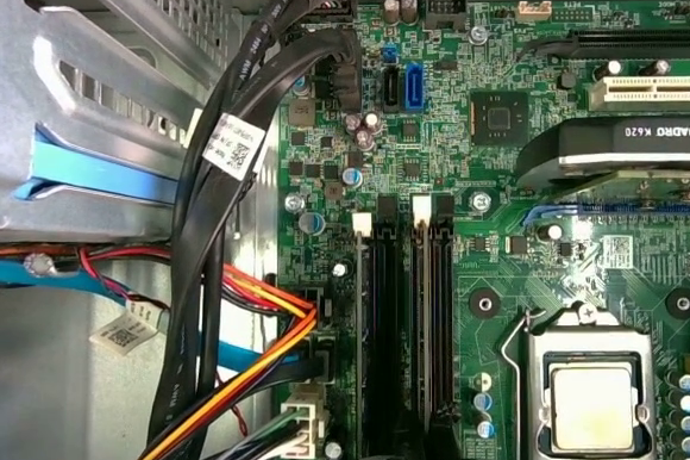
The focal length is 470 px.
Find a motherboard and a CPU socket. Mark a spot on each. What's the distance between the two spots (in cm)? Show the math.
Motherboard: pixel (521, 241), depth ≈ 18.0 cm
CPU socket: pixel (590, 395), depth ≈ 17.1 cm
Difference across the image ≈ 6.0 cm
Depth difference = 18.0 − 17.1 = 0.9 cm
Total distance = √(difference across the image² + depth difference²) = √(6.0² + 0.9²) = 6.1 cm
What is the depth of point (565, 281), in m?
0.179
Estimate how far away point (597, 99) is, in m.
0.174
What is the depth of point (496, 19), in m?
0.185
